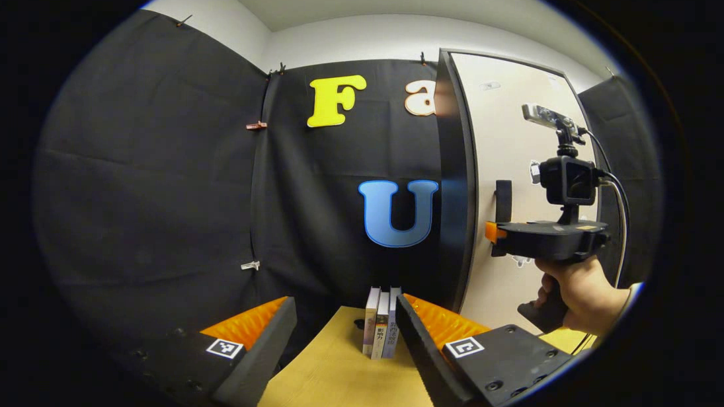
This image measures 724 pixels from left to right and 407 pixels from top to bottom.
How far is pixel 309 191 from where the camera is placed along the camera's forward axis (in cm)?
87.1

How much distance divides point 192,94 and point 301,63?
676 mm

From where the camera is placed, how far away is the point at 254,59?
0.919m

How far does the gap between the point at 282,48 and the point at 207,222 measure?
1256 mm

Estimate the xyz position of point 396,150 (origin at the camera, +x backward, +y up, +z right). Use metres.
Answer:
(-0.827, 0.241, 0.142)

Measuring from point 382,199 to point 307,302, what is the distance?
66.4 cm

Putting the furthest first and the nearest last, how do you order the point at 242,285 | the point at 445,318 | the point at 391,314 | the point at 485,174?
the point at 242,285 → the point at 391,314 → the point at 485,174 → the point at 445,318

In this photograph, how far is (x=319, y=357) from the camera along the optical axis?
1.628ft

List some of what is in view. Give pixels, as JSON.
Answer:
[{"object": "wooden table", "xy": [332, 382]}, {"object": "door", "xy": [518, 123]}, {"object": "handle", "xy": [502, 199]}]

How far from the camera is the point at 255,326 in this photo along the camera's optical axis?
0.092m

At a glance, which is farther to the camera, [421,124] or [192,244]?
[421,124]

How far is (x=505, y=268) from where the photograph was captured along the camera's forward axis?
335 mm

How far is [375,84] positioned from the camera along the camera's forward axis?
829 millimetres

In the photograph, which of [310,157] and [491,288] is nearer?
[491,288]

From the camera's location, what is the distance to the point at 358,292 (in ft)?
2.847

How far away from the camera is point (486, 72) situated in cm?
32.8

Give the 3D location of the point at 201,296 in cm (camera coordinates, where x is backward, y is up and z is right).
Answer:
(-52.7, -39.4, -56.7)

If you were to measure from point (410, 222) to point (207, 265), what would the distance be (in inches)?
31.56
